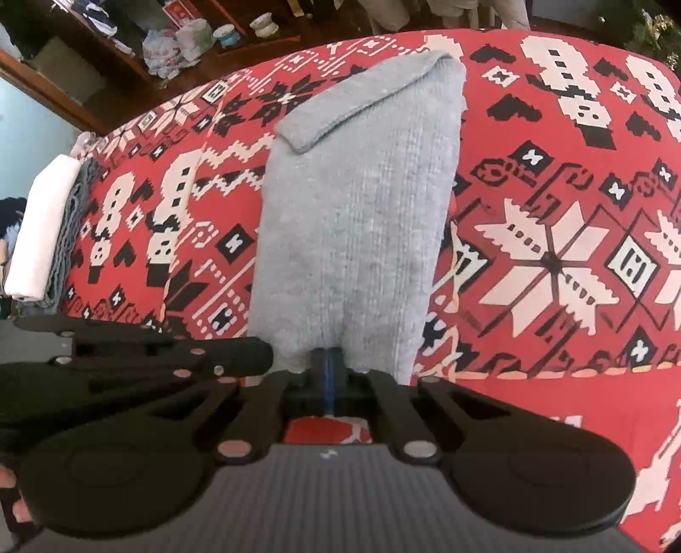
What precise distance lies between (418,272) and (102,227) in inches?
14.85

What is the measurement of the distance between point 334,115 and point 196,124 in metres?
0.209

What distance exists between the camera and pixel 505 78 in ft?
0.627

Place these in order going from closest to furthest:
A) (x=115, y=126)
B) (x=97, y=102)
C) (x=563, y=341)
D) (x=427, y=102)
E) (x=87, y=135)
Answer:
(x=563, y=341)
(x=427, y=102)
(x=87, y=135)
(x=115, y=126)
(x=97, y=102)

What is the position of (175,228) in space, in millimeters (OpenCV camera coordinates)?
(-142, -48, 267)

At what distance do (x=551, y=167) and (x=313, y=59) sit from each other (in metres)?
0.252

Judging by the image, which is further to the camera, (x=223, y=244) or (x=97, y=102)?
(x=97, y=102)

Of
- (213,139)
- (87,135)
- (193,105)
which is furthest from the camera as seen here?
(87,135)

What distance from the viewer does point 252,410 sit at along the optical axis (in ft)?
0.242

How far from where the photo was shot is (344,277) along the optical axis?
16.3 centimetres

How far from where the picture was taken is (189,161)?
0.946 feet

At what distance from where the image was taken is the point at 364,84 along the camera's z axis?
0.610 feet

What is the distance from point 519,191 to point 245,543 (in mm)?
213

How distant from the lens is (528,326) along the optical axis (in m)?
0.149

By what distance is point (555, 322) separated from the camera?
0.471 feet

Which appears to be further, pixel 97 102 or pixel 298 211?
pixel 97 102

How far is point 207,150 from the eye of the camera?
11.13 inches

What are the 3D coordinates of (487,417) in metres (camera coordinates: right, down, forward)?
(0.042, 0.036, 0.069)

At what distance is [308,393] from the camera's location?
0.321ft

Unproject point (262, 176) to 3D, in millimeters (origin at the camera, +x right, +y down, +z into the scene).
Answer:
(-53, -85, 245)

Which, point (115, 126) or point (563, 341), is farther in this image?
point (115, 126)

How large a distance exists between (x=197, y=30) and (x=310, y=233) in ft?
6.235

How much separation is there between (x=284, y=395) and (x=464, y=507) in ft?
0.205
